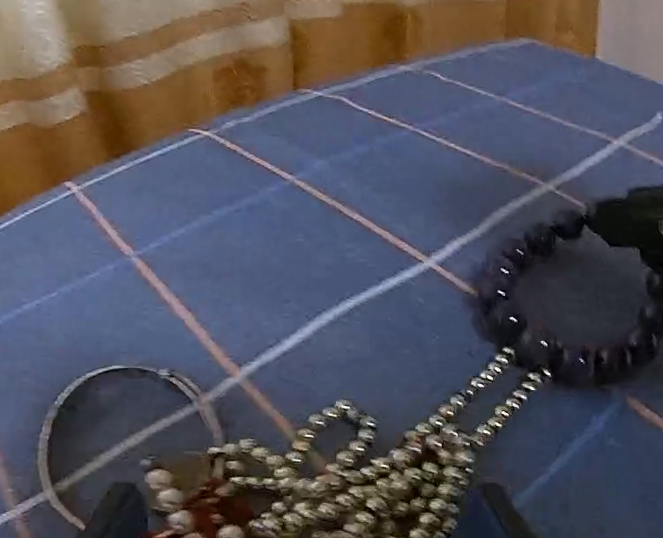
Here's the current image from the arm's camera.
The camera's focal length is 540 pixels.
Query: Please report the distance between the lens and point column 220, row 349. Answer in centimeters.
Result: 18.9 centimeters
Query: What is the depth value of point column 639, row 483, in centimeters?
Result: 13.1 centimeters
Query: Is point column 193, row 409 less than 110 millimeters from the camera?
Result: no
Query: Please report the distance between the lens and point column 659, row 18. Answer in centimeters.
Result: 115.1 centimeters
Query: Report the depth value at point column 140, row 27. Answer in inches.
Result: 23.2 inches
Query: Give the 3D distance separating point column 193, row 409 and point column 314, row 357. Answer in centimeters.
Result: 4.4 centimeters
